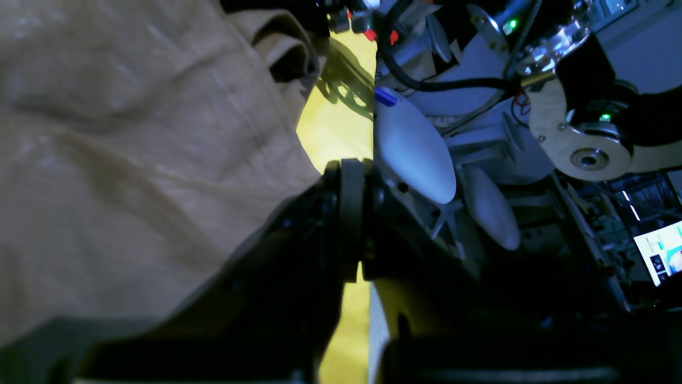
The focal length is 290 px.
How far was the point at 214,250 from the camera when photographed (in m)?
0.129

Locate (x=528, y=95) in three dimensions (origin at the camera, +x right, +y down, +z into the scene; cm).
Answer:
(15.5, -8.4, 24.5)

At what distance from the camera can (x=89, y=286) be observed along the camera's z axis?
9.7 cm

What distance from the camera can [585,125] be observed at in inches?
9.49

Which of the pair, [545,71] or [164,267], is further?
[545,71]

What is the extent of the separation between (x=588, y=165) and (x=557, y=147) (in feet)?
0.102

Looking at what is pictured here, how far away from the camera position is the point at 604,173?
0.258 metres

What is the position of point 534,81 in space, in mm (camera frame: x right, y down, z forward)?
(152, -92, 233)

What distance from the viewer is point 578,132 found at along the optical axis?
24.4 cm

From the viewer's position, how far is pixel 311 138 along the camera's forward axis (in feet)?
0.757

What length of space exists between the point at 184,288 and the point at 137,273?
1.7 cm

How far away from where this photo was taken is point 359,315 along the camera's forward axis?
6.96 inches

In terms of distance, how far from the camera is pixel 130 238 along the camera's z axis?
0.108 metres

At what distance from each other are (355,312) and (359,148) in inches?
5.87

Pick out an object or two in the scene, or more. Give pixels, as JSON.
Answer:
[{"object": "taupe fabric", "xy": [133, 160]}]

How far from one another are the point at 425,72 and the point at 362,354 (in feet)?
3.722

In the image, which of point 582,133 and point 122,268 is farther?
point 582,133

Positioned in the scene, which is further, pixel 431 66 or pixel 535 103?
pixel 431 66
